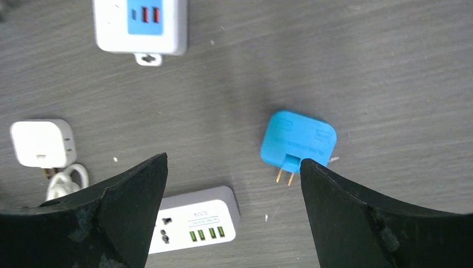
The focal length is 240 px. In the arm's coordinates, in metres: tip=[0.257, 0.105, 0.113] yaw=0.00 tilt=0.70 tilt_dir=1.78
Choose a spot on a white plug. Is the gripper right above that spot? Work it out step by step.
White plug: at (42, 137)
Where the gripper would land: (252, 131)
Gap right in the image ≈ -0.236 m
Gap up in the image ≈ -0.009 m
Image right, in the arm's axes = (cos(yaw), sin(yaw)) = (cos(0.00), sin(0.00)) = (1.000, 0.000)
Image up, in the arm's axes = (-sin(yaw), cos(yaw)) = (0.000, 1.000)
Move = gap right × image right + gap up × image up = -0.236 × (1.000, 0.000) + (-0.009) × (0.000, 1.000) = (-0.236, -0.009) m
Target = tip + move = (0.257, 0.105) + (-0.236, -0.009) = (0.021, 0.096) m
Distance to move = √((-0.236)² + (-0.009)²) = 0.236 m
Lined up (within 0.02 m)? 0.236 ≥ 0.02, so no
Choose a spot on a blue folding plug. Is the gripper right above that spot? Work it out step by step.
Blue folding plug: at (299, 139)
Where the gripper would land: (252, 131)
Gap right in the image ≈ 0.046 m
Gap up in the image ≈ -0.002 m
Image right, in the arm's axes = (cos(yaw), sin(yaw)) = (cos(0.00), sin(0.00)) = (1.000, 0.000)
Image up, in the arm's axes = (-sin(yaw), cos(yaw)) = (0.000, 1.000)
Move = gap right × image right + gap up × image up = 0.046 × (1.000, 0.000) + (-0.002) × (0.000, 1.000) = (0.046, -0.002) m
Target = tip + move = (0.257, 0.105) + (0.046, -0.002) = (0.303, 0.103) m
Distance to move = √(0.046² + (-0.002)²) = 0.046 m
Lined up (within 0.02 m)? 0.046 ≥ 0.02, so no
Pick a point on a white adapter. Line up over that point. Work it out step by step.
White adapter: at (197, 220)
Where the gripper would land: (252, 131)
Gap right in the image ≈ -0.052 m
Gap up in the image ≈ -0.089 m
Image right, in the arm's axes = (cos(yaw), sin(yaw)) = (cos(0.00), sin(0.00)) = (1.000, 0.000)
Image up, in the arm's axes = (-sin(yaw), cos(yaw)) = (0.000, 1.000)
Move = gap right × image right + gap up × image up = -0.052 × (1.000, 0.000) + (-0.089) × (0.000, 1.000) = (-0.052, -0.089) m
Target = tip + move = (0.257, 0.105) + (-0.052, -0.089) = (0.205, 0.016) m
Distance to move = √((-0.052)² + (-0.089)²) = 0.103 m
Lined up before the move (within 0.02 m)? 0.103 ≥ 0.02, so no
